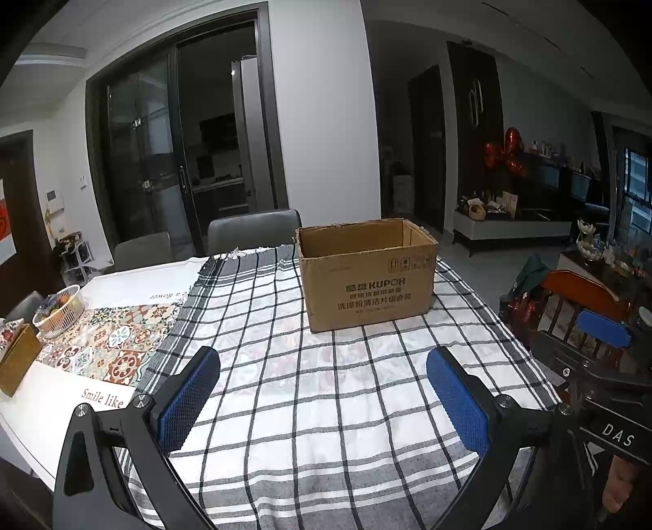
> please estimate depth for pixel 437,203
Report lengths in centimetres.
It's 283.3 cm away.
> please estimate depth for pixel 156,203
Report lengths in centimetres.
It's 152.4 cm away.
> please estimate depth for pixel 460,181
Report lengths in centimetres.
It's 221.4 cm away.
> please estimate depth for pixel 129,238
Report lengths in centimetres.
It's 161.5 cm away.
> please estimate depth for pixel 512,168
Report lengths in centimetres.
It's 183.9 cm away.
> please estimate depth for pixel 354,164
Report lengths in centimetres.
It's 143.7 cm away.
